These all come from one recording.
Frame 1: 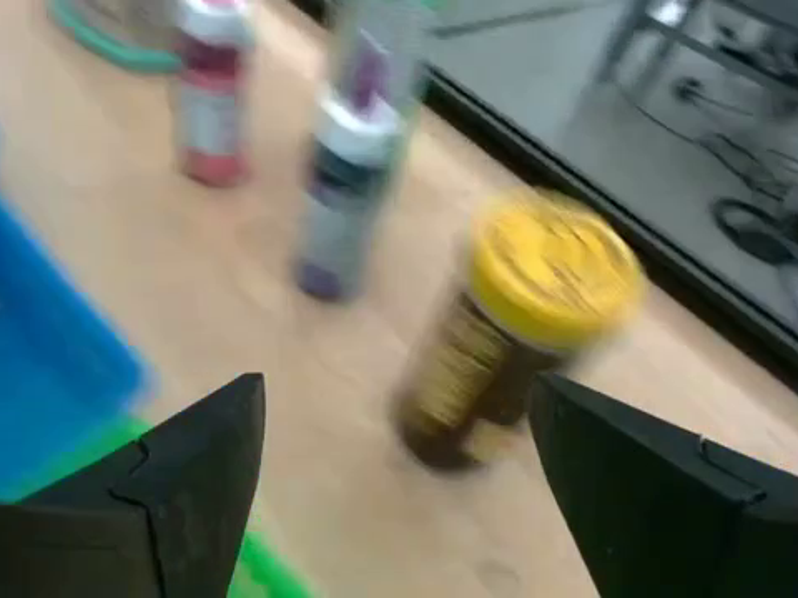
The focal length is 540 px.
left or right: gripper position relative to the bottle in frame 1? right
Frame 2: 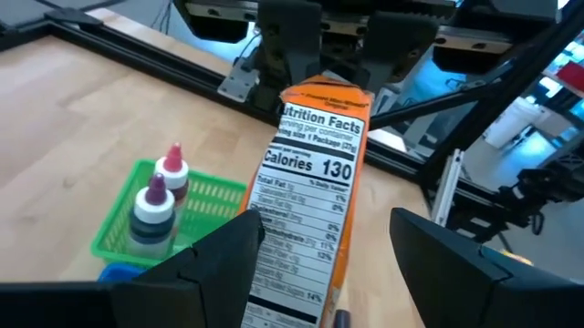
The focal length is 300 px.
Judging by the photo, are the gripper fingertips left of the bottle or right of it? right
